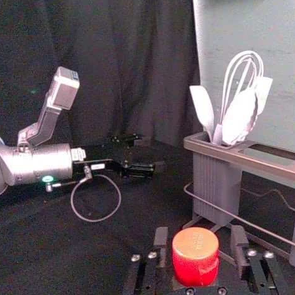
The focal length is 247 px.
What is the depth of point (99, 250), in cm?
37.3
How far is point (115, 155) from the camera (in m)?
0.420
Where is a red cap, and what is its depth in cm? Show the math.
Location: (195, 254)
Edge pixels: (172, 256), (219, 256)
Apparent size = 219 − 172 = 47 px
Real size ≈ 2.8 cm
Distance from the camera = focal length × real size ÷ apparent size = 247 × 2.8 ÷ 47 = 14.7 cm
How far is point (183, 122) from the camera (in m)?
1.006
